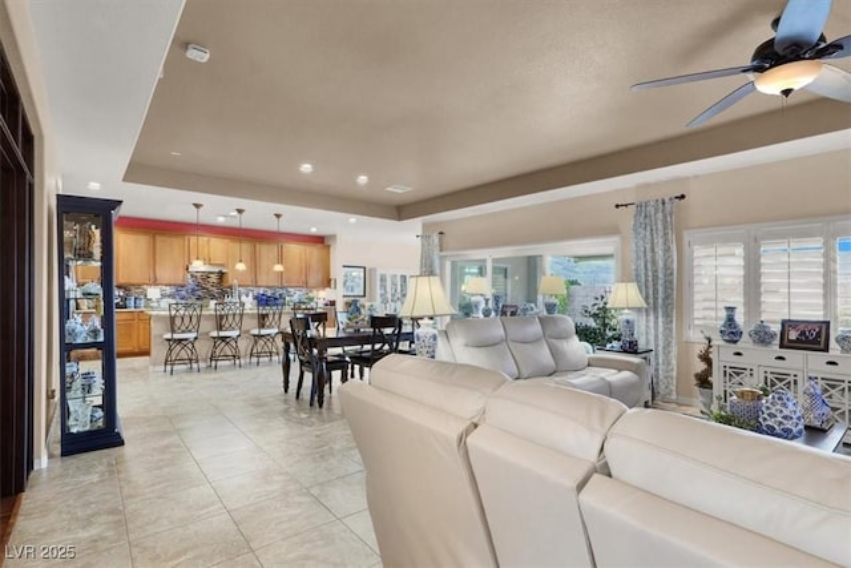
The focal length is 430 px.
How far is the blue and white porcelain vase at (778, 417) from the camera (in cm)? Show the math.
Edges: (781, 388), (781, 438)
Real span ≈ 25.0 cm
Span in pixels = 438 - 388 = 50 px
Depth = focal length × real span / span in pixels = 430 × 25.0 / 50 = 215.0 cm
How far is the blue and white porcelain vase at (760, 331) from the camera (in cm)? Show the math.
Edges: (747, 333), (777, 333)
Real span ≈ 27.0 cm
Span in pixels = 777 - 747 = 30 px
Depth = focal length × real span / span in pixels = 430 × 27.0 / 30 = 387.0 cm
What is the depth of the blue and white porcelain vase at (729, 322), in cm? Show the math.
Edges: (735, 307), (726, 343)
Real span ≈ 36.0 cm
Span in pixels = √((735 - 726)² + (343 - 307)²) = 37 px
Depth = focal length × real span / span in pixels = 430 × 36.0 / 37 = 418.4 cm
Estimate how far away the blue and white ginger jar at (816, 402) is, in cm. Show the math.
Edges: (807, 383), (829, 429)
Real span ≈ 29.9 cm
Span in pixels = √((829 - 807)² + (429 - 383)²) = 51 px
Depth = focal length × real span / span in pixels = 430 × 29.9 / 51 = 252.1 cm
